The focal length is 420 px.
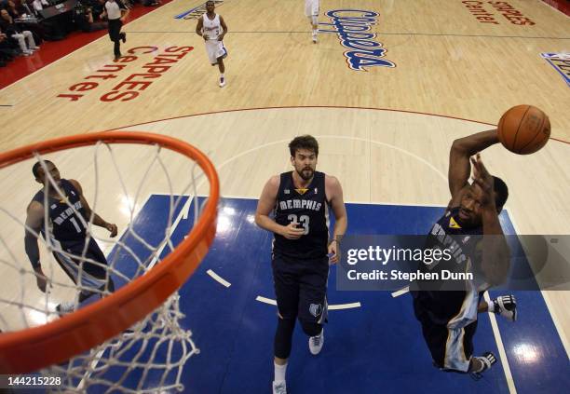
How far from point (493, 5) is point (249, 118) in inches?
483

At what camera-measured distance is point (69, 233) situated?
333 cm

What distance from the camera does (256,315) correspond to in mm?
3826

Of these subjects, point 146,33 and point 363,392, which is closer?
point 363,392

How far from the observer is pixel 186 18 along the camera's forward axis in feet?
45.4

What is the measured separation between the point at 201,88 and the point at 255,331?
246 inches

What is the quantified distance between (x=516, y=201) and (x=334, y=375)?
340 cm

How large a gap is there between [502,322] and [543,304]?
505mm

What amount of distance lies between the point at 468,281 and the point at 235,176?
371cm

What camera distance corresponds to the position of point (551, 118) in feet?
23.5

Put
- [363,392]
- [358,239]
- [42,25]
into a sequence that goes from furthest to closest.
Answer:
[42,25]
[358,239]
[363,392]

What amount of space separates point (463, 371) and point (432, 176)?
10.4 ft

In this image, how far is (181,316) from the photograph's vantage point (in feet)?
7.46

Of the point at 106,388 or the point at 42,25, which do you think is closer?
the point at 106,388

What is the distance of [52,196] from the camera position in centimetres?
326

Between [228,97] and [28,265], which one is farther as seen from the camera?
[228,97]

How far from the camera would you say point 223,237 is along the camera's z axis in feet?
15.5

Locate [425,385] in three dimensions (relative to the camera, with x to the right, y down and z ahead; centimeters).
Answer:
(108, 145, 324)

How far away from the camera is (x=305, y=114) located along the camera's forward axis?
7.42 metres

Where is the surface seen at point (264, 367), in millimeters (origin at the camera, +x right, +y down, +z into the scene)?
(-170, 1385, 3404)

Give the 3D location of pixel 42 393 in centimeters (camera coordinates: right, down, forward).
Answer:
(-186, 151, 321)

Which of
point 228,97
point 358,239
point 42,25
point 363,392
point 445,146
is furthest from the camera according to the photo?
point 42,25

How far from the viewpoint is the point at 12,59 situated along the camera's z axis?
1074cm
